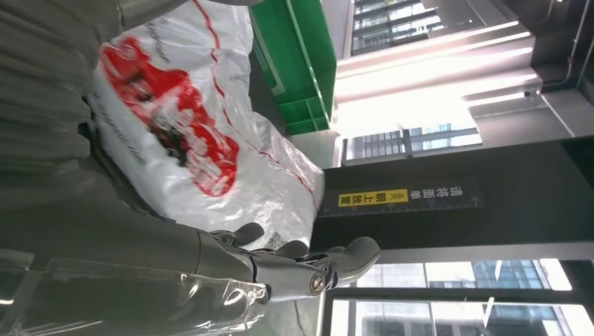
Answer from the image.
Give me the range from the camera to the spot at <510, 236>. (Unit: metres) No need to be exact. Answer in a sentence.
The camera is separated from the spot at <510, 236> by 0.3 m.
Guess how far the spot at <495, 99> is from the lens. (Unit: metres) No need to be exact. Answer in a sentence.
Looking through the camera, the spot at <495, 99> is about 2.7 m away.
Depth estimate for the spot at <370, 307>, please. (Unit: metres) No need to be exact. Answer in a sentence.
The spot at <370, 307> lies at roughly 2.9 m from the camera.
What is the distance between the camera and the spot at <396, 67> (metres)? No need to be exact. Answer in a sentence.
The camera's distance to the spot at <396, 67> comes out to 2.7 m.
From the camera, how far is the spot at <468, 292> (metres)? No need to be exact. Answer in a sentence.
The camera sees the spot at <468, 292> at a depth of 2.6 m.
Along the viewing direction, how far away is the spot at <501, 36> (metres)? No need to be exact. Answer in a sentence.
The spot at <501, 36> is at a depth of 2.5 m.
